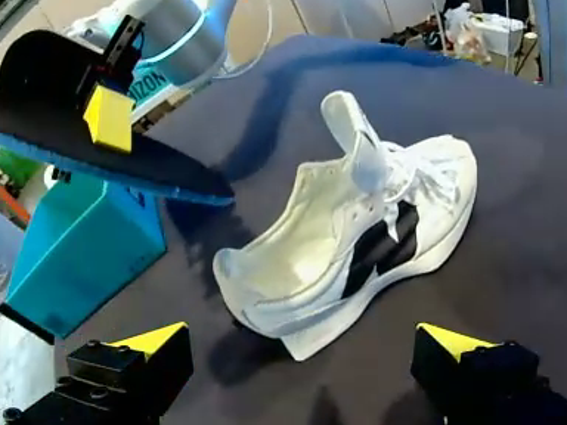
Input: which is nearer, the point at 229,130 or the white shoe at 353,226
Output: the white shoe at 353,226
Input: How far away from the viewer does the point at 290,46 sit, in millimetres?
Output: 925 millimetres
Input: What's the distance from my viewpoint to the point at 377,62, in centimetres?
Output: 60.0 centimetres
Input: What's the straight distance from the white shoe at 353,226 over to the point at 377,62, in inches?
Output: 20.8 inches
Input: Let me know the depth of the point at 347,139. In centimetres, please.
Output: 24.0 centimetres
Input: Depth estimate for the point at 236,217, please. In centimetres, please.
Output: 45.3 centimetres
